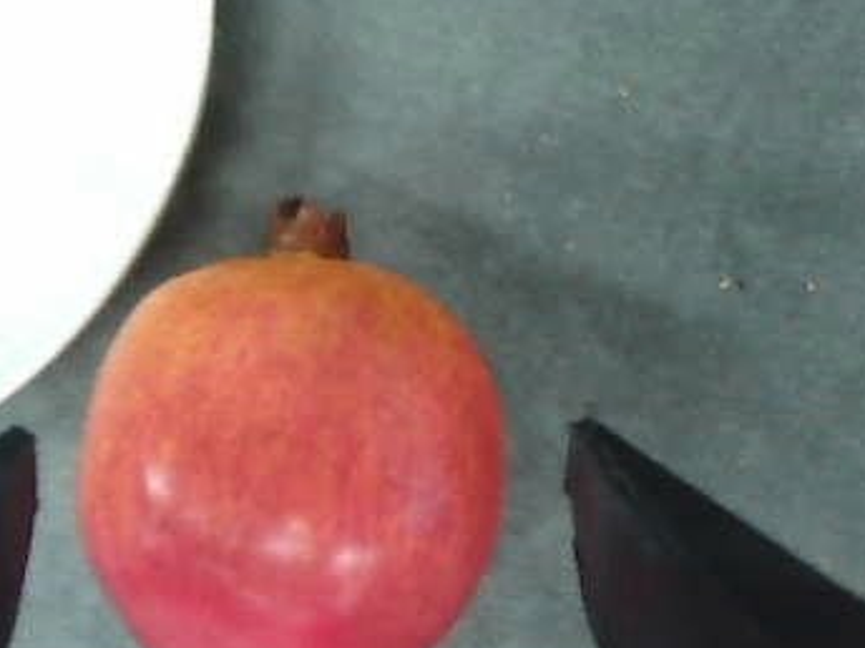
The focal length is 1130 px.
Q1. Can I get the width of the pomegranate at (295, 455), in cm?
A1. 7.5

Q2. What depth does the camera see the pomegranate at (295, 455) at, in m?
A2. 0.174

